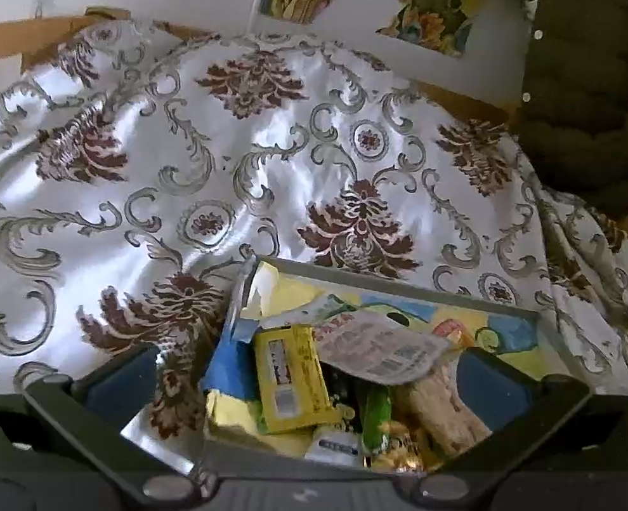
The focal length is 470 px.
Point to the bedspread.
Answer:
(188, 178)
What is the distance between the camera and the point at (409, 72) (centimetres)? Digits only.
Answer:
112.3
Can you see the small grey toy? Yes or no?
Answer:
No.
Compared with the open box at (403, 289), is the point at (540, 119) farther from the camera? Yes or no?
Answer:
Yes.
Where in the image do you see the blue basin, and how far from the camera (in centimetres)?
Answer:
No blue basin visible.
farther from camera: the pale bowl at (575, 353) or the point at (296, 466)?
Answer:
No pale bowl visible.
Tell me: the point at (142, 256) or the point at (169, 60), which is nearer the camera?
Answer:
point at (142, 256)
